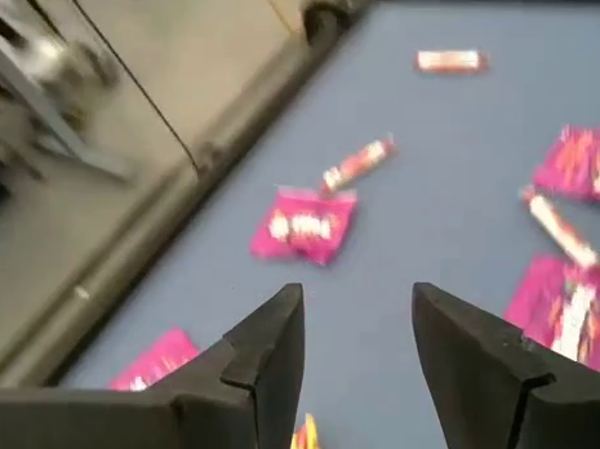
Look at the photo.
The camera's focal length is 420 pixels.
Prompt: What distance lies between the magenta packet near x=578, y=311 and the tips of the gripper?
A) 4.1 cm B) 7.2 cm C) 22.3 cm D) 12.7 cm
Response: C)

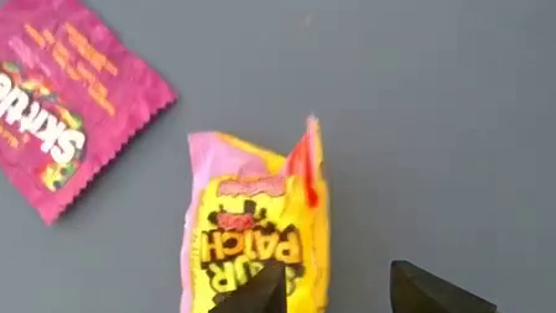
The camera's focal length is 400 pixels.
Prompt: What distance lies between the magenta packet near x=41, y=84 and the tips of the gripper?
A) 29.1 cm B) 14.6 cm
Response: B)

